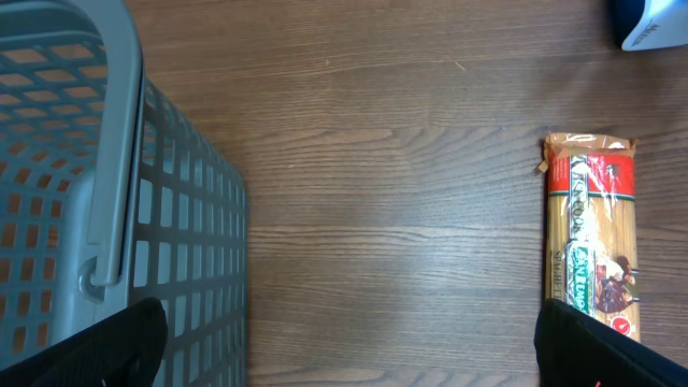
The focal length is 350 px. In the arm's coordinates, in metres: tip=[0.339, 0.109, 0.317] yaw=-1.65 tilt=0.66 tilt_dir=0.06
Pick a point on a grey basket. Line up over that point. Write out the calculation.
Grey basket: at (123, 197)
Where the gripper would land: (374, 278)
Error right in the image ≈ -0.106 m
Error up in the image ≈ 0.043 m
Image right, in the arm's axes = (cos(yaw), sin(yaw)) = (cos(-1.65), sin(-1.65)) = (-0.079, -0.997)
Image up, in the arm's axes = (-sin(yaw), cos(yaw)) = (0.997, -0.079)
Move = error right × image right + error up × image up = -0.106 × (-0.079, -0.997) + 0.043 × (0.997, -0.079) = (0.051, 0.102) m
Target = tip + move = (0.339, 0.109) + (0.051, 0.102) = (0.390, 0.211) m
Length of the move = √(0.051² + 0.102²) = 0.114 m
Lined up before moving (within 0.02 m)? 0.114 ≥ 0.02, so no
